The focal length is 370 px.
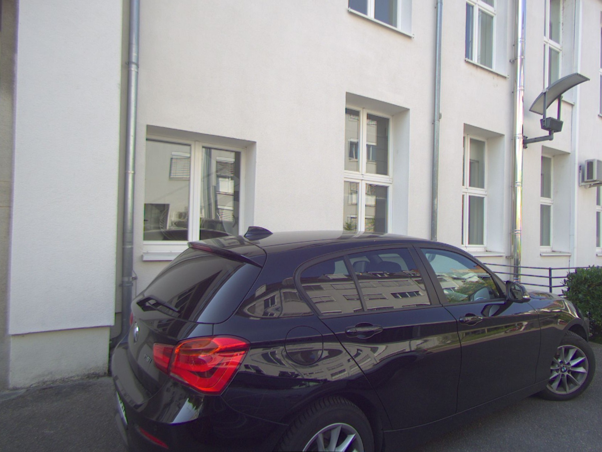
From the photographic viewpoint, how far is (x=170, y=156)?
27.7 feet

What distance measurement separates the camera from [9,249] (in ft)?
10.4

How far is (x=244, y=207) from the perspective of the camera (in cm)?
506

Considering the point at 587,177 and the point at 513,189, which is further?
the point at 587,177

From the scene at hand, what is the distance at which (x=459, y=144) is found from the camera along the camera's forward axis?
721 centimetres

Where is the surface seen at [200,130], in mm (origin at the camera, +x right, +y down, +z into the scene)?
(-1209, -1103, 4515)

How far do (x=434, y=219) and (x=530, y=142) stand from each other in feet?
11.8

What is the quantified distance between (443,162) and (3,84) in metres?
6.24

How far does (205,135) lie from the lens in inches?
190

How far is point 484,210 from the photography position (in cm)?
799

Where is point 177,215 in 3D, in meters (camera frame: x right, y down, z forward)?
(-1.57, -0.13, 4.77)

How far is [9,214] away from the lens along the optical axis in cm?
318

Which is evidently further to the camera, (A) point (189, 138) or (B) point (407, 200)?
(B) point (407, 200)

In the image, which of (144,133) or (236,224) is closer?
(144,133)

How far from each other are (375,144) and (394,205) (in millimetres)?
1614

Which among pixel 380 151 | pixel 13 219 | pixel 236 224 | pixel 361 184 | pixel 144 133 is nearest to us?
pixel 13 219

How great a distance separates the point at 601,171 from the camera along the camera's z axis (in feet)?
30.1

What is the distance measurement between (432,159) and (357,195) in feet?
4.93

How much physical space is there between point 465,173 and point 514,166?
0.95 meters

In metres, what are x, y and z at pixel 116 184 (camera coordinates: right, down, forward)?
(-2.00, -0.43, 4.09)

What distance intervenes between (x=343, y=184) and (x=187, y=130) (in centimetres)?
276

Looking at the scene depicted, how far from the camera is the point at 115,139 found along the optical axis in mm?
4063

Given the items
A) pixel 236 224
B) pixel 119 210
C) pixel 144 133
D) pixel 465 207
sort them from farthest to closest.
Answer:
pixel 465 207, pixel 236 224, pixel 144 133, pixel 119 210
